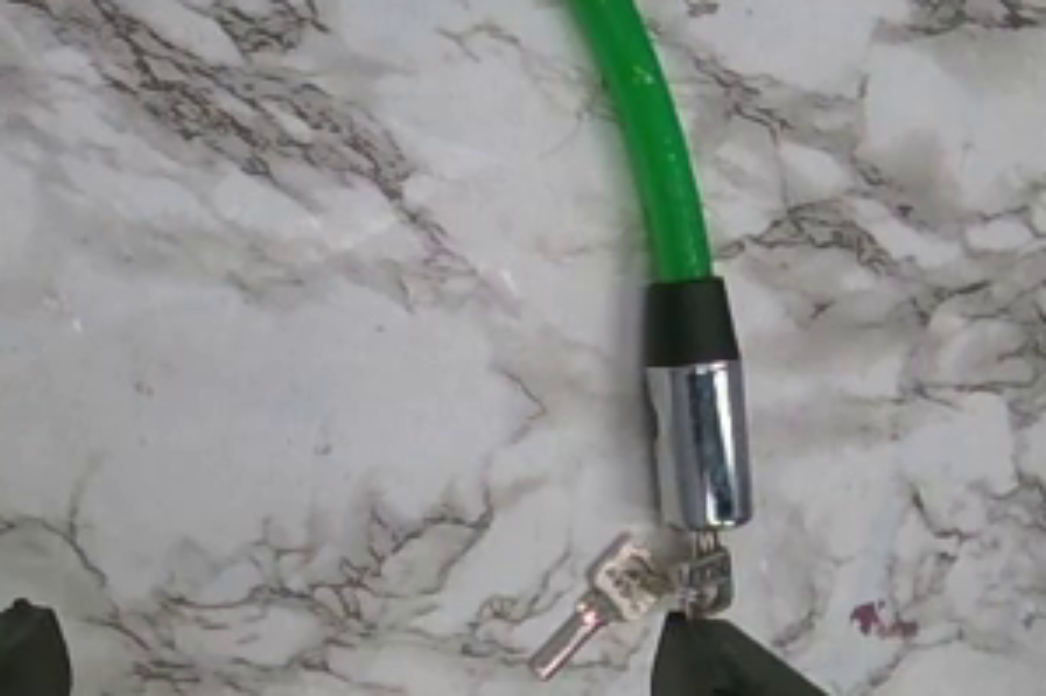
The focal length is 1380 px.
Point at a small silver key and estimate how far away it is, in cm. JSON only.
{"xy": [631, 582], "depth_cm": 33.6}
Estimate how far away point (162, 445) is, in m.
0.283
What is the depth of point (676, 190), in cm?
31.0
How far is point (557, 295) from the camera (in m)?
0.317
